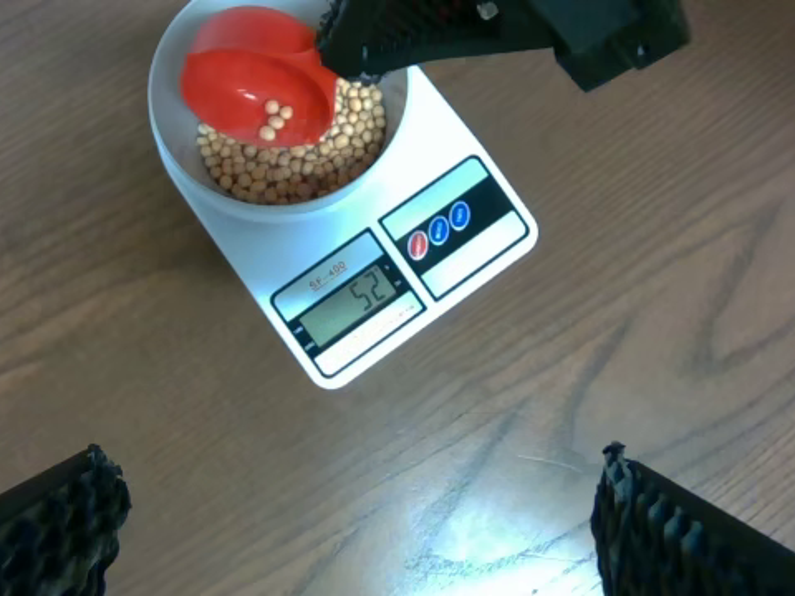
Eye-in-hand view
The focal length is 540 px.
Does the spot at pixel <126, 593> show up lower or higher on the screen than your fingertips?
Lower.

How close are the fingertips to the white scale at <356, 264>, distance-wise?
0.206 meters.

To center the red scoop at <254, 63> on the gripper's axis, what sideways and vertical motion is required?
Left: 0.044 meters and up: 0.062 meters.

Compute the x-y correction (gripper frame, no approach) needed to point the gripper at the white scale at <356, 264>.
Left: 0.004 meters and down: 0.040 meters.

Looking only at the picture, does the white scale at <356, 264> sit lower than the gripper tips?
No.

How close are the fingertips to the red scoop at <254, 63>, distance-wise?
0.180 meters.

